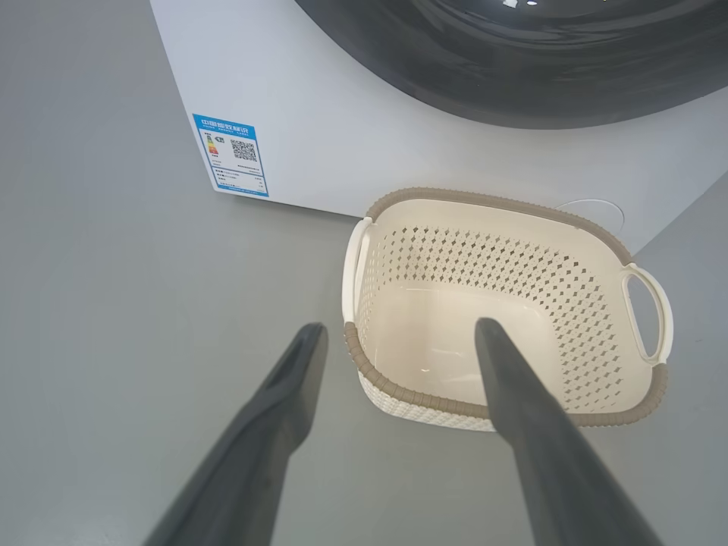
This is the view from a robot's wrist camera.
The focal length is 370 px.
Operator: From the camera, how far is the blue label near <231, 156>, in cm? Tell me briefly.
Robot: The blue label near <231, 156> sits 44.0 centimeters from the camera.
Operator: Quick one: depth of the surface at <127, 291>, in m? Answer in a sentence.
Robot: Relative to the camera, the surface at <127, 291> sits at a depth of 0.438 meters.
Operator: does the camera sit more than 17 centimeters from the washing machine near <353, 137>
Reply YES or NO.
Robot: YES
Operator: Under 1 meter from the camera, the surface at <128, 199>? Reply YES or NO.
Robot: YES
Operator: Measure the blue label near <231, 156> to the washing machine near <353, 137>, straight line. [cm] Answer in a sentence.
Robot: The distance of the blue label near <231, 156> from the washing machine near <353, 137> is about 14.8 centimeters.
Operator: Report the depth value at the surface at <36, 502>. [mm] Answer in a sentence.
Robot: In camera coordinates, the surface at <36, 502> has a depth of 328 millimeters.
